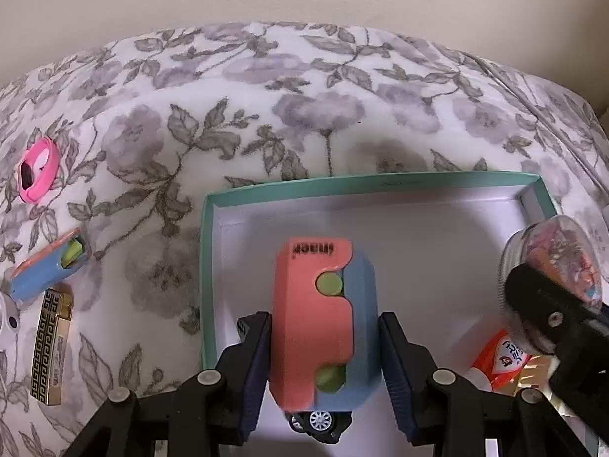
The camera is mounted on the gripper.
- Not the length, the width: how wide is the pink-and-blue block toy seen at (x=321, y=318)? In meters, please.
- Around 0.040m across.
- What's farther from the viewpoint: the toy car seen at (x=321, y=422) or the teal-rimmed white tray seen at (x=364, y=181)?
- The teal-rimmed white tray is the more distant one.
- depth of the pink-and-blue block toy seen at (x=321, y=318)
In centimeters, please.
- Estimated at 11.0cm.
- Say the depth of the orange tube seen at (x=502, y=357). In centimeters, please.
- About 14.0cm from the camera.
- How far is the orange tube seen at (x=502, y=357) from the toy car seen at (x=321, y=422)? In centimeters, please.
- They're about 10.5cm apart.
